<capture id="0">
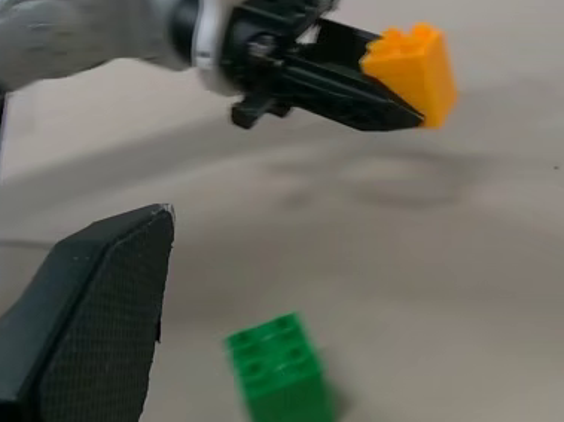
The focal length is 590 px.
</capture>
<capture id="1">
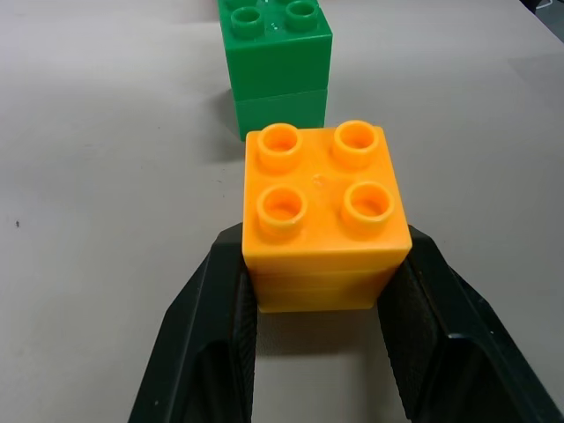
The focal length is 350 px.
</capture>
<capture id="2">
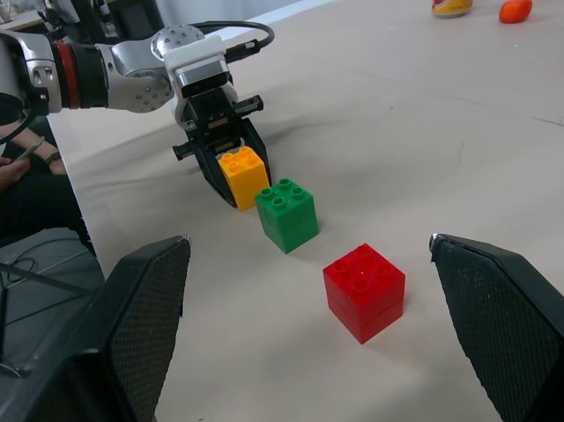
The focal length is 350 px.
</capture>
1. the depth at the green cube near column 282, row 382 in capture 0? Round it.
0.21 m
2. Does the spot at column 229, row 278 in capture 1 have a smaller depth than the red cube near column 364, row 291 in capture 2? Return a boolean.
True
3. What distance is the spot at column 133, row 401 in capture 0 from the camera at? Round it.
0.08 m
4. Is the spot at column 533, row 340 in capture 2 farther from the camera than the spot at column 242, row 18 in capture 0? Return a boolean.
False
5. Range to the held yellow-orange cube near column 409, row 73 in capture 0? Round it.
0.25 m
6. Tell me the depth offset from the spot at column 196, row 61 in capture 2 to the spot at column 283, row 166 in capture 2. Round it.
0.06 m
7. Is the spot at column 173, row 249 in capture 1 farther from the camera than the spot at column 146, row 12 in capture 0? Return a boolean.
False
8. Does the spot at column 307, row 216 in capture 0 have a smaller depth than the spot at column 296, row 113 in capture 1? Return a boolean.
False
